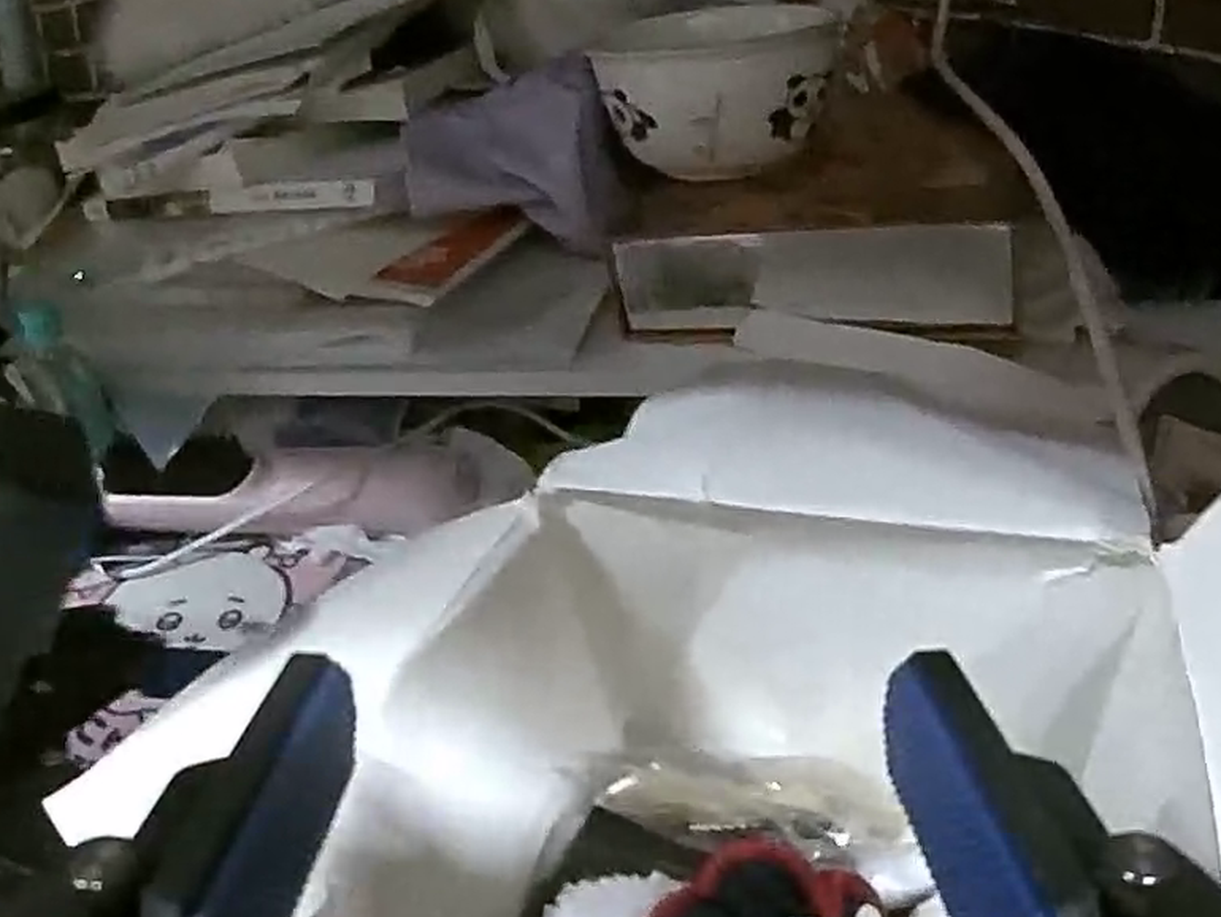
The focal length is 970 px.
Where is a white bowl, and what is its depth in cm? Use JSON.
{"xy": [715, 91], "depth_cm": 36.9}
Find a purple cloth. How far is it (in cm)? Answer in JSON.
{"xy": [522, 148], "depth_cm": 43.2}
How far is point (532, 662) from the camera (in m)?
0.226
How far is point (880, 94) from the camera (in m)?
0.479
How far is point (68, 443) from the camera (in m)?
0.213
